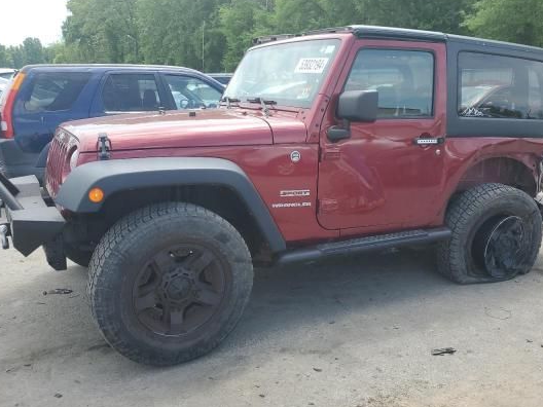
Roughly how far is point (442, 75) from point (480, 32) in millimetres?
23667

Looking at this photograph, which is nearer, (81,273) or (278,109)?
(278,109)

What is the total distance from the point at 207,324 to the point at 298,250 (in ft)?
2.54

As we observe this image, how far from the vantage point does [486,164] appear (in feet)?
14.5

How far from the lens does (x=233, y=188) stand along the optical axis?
3118mm

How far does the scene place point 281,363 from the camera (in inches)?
125

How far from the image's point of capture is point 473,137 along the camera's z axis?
13.3ft

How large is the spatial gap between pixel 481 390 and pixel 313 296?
1546 mm

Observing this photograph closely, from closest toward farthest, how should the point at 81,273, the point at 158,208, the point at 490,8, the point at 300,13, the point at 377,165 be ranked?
the point at 158,208 → the point at 377,165 → the point at 81,273 → the point at 490,8 → the point at 300,13

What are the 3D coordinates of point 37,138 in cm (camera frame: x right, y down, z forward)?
(-277, -77, 636)

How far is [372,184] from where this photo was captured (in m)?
3.66

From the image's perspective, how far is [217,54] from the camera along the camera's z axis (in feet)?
144

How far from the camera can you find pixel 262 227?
3.30 m

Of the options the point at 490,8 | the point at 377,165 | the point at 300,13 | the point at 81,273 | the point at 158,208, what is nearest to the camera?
the point at 158,208

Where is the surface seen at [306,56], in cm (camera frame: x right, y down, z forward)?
(25, -104, 373)

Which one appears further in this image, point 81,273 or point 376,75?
point 81,273

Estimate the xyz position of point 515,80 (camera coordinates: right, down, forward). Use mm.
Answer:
(2027, -1020, 4337)

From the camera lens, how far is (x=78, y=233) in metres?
3.27

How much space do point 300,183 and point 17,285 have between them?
2.61 meters

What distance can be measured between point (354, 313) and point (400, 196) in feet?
2.99

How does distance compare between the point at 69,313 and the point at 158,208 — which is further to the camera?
the point at 69,313

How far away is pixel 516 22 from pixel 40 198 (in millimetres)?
25722

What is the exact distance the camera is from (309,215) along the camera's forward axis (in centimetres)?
348
